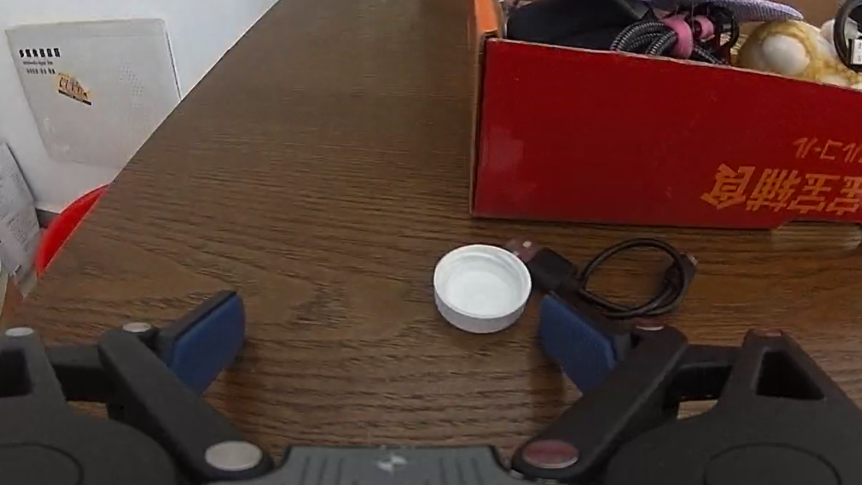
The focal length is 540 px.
Work out the camera-relative left/right, up/down and forward/back move that takes the red cardboard box at column 581, row 135 to the spot where the white bottle cap at column 480, row 282 is.
Options: 33 mm to the right; 45 mm up; 4 mm back | 33 mm to the left; 45 mm up; 4 mm back | 33 mm to the left; 45 mm down; 4 mm back | 33 mm to the right; 45 mm down; 4 mm back
33 mm to the left; 45 mm down; 4 mm back

Is the white bottle cap at column 480, row 282 less broad than 41 mm?
Options: Yes | No
Yes

